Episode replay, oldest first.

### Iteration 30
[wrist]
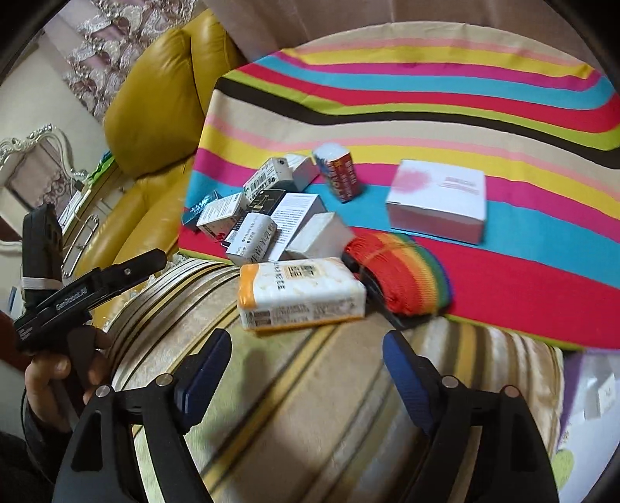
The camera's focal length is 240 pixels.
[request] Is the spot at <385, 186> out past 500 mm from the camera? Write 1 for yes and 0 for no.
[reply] 0
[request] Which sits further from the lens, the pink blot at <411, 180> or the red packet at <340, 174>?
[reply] the red packet

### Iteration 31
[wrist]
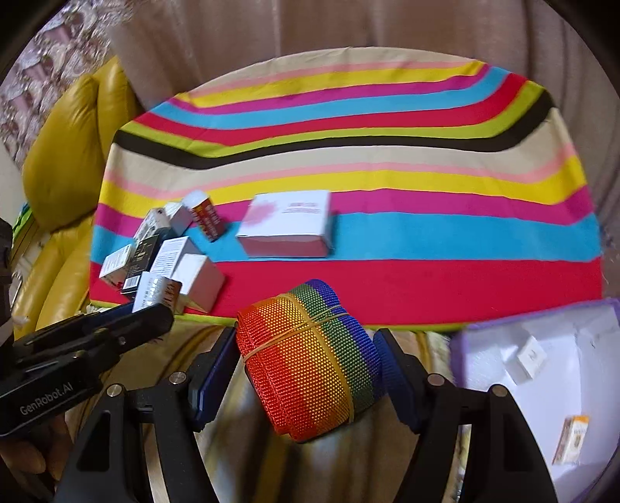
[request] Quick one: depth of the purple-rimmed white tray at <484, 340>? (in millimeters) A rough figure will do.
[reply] 144 mm
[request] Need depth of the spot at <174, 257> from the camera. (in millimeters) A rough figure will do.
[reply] 224 mm
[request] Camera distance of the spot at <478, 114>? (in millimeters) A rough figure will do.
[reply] 321 mm
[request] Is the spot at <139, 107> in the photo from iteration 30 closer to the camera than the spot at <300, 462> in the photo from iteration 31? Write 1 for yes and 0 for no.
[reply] 0
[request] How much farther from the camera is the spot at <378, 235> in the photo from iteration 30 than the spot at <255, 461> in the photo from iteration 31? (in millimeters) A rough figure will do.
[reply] 74 mm
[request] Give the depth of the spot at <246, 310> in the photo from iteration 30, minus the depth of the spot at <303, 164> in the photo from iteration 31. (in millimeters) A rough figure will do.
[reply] -215 mm
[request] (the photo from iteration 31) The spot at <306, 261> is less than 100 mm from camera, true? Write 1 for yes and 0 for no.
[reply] 0
